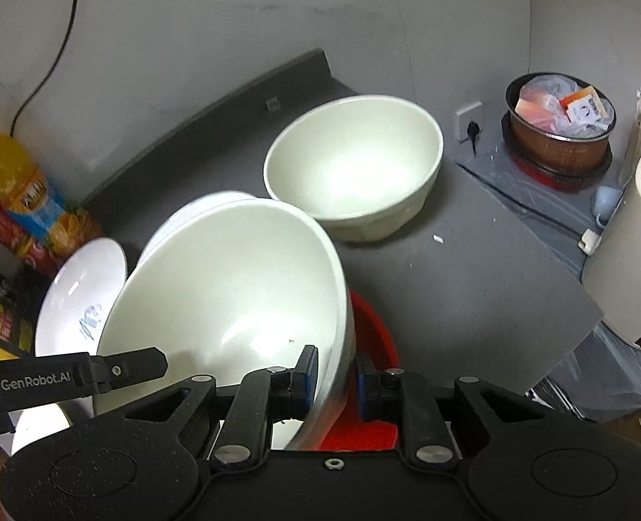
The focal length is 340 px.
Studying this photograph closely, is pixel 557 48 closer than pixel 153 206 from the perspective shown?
No

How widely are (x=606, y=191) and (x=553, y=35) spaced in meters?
0.393

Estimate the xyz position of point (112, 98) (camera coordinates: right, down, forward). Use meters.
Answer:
(-0.286, -0.223, 0.365)

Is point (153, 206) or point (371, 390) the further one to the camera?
point (153, 206)

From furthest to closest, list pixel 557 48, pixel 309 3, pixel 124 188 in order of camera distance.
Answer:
1. pixel 557 48
2. pixel 124 188
3. pixel 309 3

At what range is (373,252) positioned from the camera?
28.8 centimetres

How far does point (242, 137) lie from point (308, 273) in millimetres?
356

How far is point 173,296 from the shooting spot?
17.8 cm

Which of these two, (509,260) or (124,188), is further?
(124,188)

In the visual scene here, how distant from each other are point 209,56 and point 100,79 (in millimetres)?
155

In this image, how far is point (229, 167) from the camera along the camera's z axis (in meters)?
0.419

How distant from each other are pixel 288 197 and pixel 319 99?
24.0cm

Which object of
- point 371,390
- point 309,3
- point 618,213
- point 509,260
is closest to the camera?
point 371,390

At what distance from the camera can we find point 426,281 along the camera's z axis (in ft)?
0.855

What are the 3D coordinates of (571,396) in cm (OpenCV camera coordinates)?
(40.7, 21.9, 41.2)

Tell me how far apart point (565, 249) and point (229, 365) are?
540 millimetres

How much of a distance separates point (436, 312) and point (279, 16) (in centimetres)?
43.7

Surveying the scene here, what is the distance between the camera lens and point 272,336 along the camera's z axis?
7.16 inches

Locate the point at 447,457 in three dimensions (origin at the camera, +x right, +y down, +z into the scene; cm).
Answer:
(2.3, 3.6, 5.1)

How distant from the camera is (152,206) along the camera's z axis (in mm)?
434

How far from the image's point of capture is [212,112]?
0.444 meters

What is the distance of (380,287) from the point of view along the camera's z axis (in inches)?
10.64

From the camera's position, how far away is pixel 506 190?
1.809 ft
